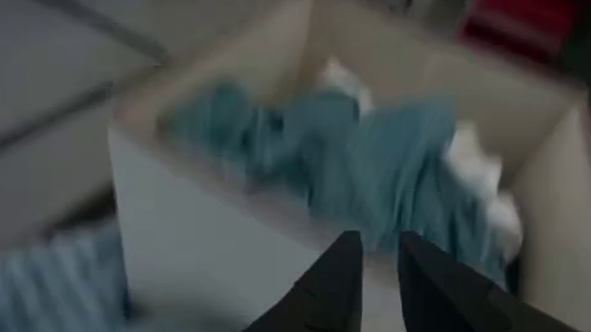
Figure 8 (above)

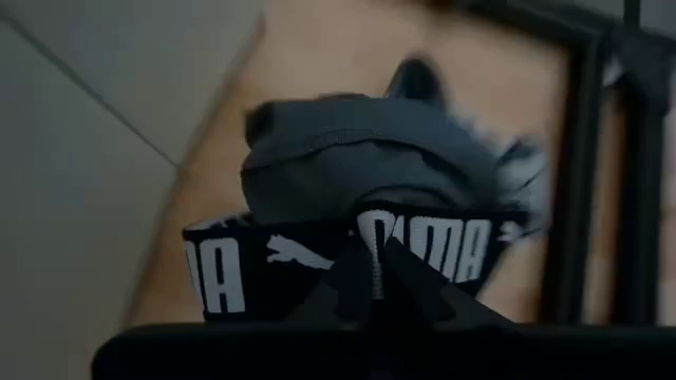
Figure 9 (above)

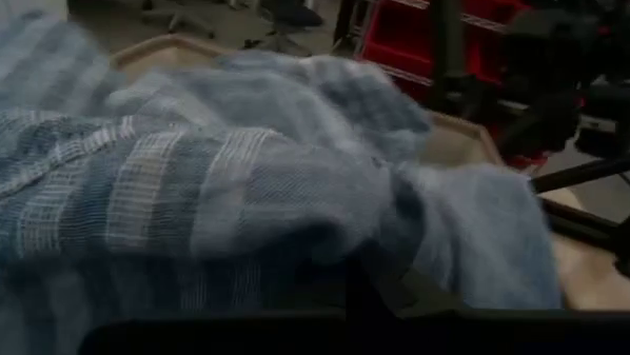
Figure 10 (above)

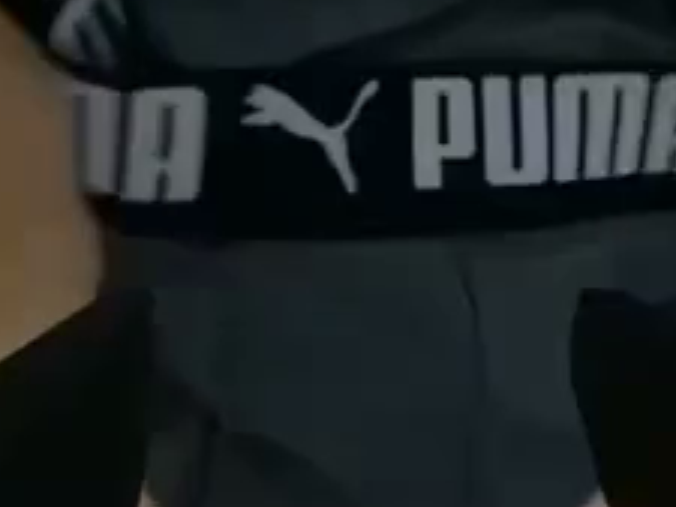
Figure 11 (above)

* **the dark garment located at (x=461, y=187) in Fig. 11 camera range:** 24.2cm
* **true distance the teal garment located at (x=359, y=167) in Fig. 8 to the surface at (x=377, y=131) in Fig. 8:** 3.1cm
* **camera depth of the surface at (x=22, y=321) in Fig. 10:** 9.3cm
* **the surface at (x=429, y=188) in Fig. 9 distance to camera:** 12.6cm
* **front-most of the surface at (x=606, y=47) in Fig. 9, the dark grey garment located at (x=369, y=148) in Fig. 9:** the dark grey garment located at (x=369, y=148) in Fig. 9
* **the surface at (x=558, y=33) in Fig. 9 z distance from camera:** 29.2cm
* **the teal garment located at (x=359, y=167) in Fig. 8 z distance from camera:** 28.9cm
